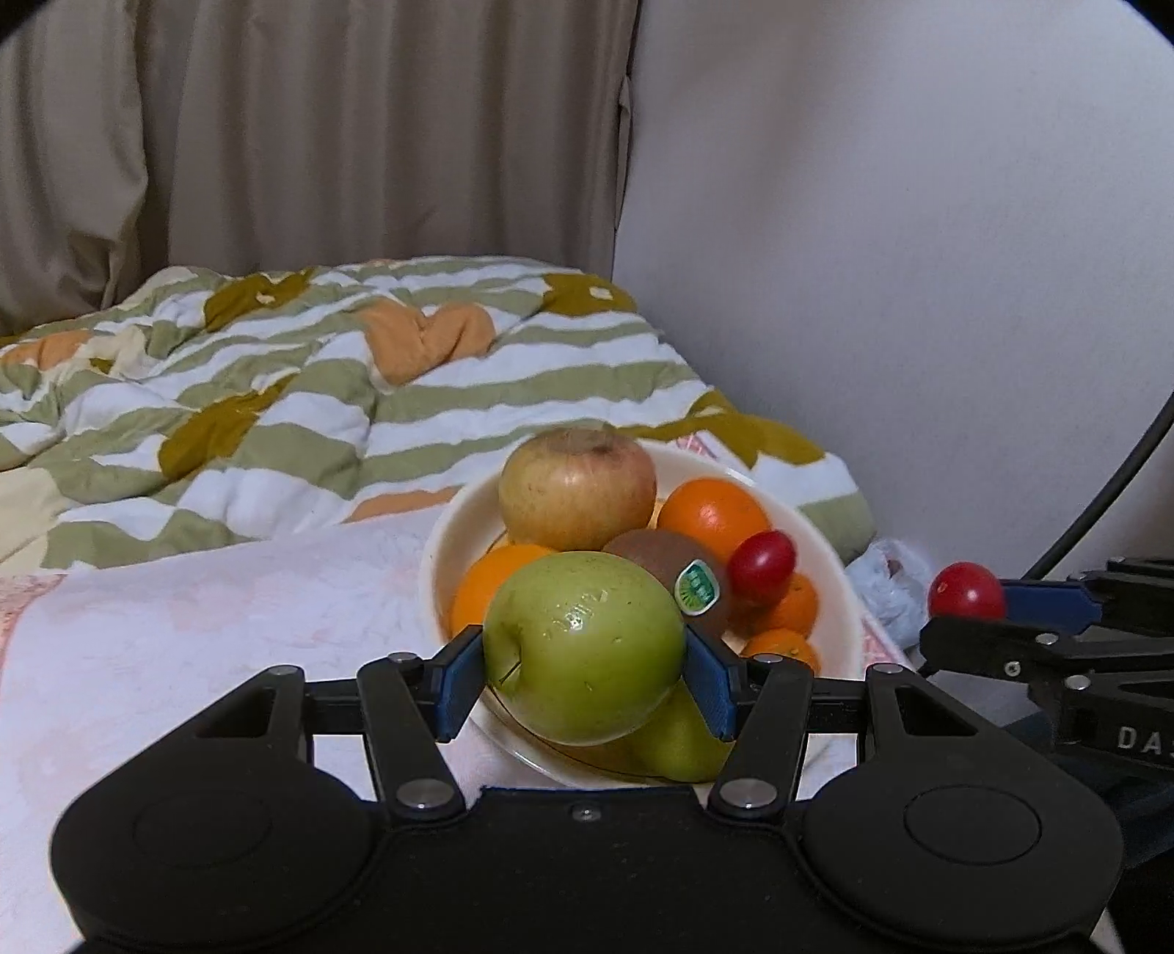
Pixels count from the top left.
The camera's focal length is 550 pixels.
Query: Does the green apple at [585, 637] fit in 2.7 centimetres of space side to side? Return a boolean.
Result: false
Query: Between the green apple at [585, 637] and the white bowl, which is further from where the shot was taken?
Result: white bowl
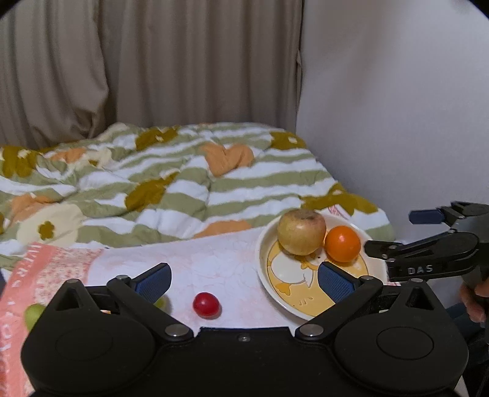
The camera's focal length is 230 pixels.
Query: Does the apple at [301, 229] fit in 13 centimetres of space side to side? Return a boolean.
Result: true
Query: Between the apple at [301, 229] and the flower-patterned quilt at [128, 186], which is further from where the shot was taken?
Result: flower-patterned quilt
